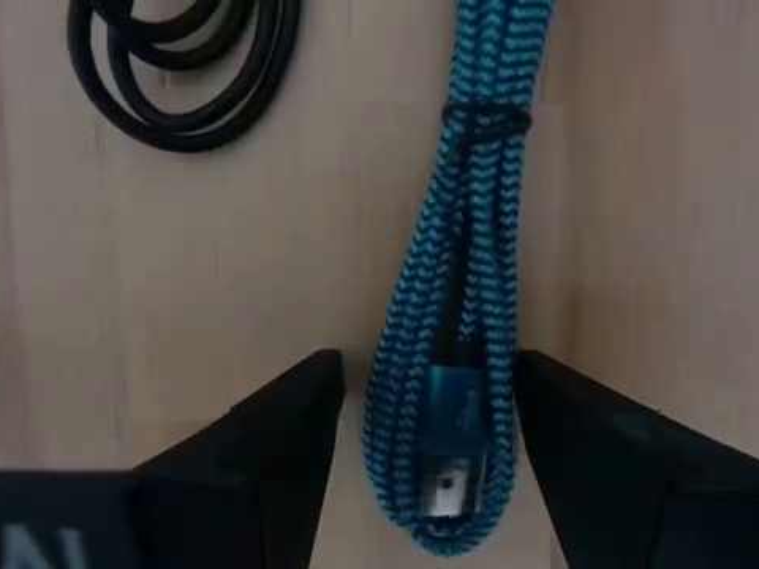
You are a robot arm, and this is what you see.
The side-to-side move that centers the gripper on the black coil @ (184, 71) is 4.8 centimeters to the left.
The black coil @ (184, 71) sits 9.4 centimeters from the camera.
